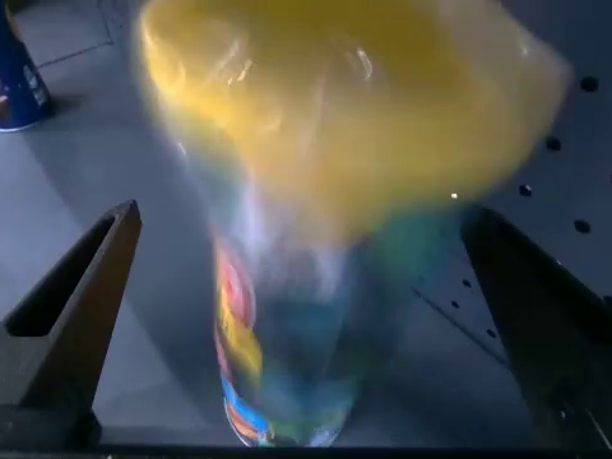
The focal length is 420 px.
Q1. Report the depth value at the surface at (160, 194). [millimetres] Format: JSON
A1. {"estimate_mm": 327}

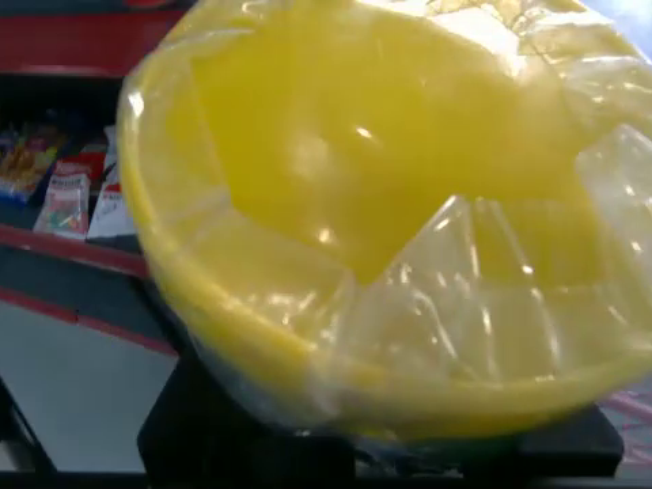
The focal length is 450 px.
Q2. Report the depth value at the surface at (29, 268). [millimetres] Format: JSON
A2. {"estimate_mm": 1309}

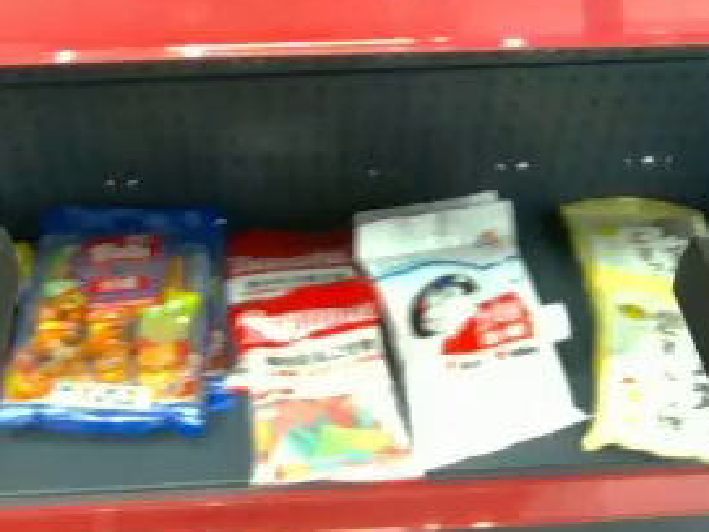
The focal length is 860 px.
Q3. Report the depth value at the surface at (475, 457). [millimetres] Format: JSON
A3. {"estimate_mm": 651}

